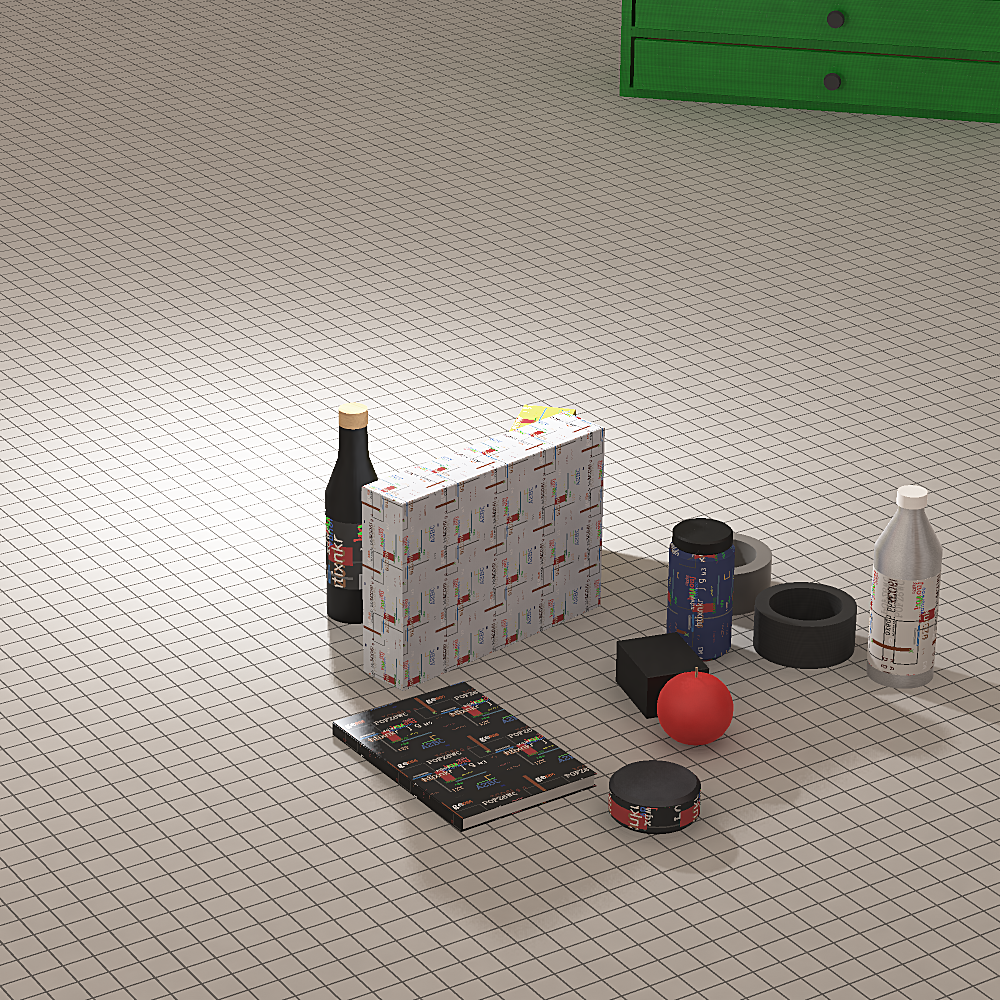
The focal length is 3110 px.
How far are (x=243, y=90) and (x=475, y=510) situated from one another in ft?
6.693

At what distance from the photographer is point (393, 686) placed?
10.208ft

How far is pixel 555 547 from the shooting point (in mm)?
3200

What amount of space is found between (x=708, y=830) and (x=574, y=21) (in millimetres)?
2763

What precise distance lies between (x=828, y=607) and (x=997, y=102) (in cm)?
182.9

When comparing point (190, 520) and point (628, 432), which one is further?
point (628, 432)

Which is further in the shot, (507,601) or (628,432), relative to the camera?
(628,432)

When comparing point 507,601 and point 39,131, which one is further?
point 39,131

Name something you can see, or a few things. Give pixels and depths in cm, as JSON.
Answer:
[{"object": "book", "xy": [463, 755], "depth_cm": 295.4}, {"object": "bottle", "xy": [347, 516], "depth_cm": 318.8}]

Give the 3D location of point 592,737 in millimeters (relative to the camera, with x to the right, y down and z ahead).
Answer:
(90, 231, 3018)

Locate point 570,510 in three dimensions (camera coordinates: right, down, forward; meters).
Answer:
(0.073, 0.011, 3.199)

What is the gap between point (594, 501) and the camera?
3222mm

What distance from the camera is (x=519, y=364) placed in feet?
12.828

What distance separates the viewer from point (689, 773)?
288.3 cm

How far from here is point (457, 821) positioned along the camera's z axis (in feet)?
9.355

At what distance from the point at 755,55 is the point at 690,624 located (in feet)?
6.357

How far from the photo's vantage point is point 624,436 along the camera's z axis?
370.1 cm

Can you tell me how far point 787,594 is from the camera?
321.6cm
